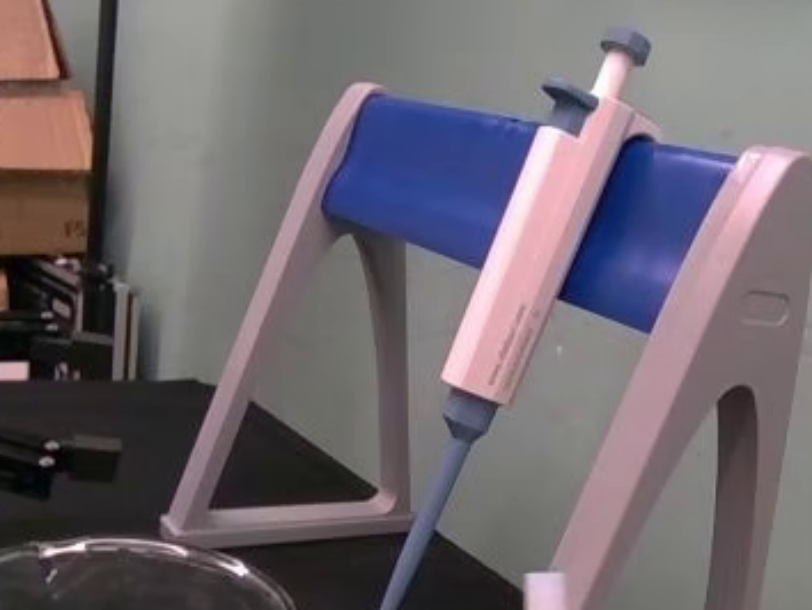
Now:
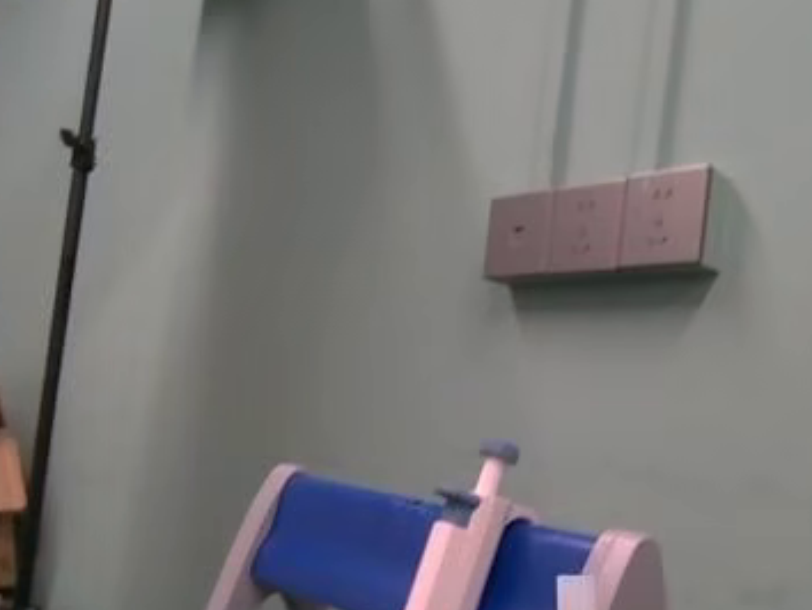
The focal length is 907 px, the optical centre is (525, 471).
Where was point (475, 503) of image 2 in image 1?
[591, 105]
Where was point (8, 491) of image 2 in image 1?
[77, 149]
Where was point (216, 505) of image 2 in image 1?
[290, 172]
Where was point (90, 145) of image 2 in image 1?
out of view
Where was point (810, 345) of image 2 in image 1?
out of view
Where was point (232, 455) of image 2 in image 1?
[307, 116]
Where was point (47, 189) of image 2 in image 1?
out of view
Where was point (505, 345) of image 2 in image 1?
out of view
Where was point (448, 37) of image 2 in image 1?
out of view
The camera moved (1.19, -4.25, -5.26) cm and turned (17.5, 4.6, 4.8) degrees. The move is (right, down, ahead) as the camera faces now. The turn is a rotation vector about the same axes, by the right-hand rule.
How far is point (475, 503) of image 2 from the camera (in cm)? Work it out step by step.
In image 1: (591, 105)
Lens distortion: small
Corrected for the turn = (591, 105) rotated by (-17.5, -4.6, -4.8) degrees = (498, 399)
Shift in y = 399 - 503 = -104 px
Pixels from centre = 399 - 471 = -72 px
Depth = (focal length * move down - pixels from centre * move ahead) / shift = (907 * (-4.25) - (-72) * (-5.26)) / (-104) = (-3854.75 - 378.72) / (-104) = -4233.47 / (-104) = 40.7 cm
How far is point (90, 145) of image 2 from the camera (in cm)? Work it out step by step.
In image 1: out of view, so can't triangulate
Estimated depth ~ 103.7 cm
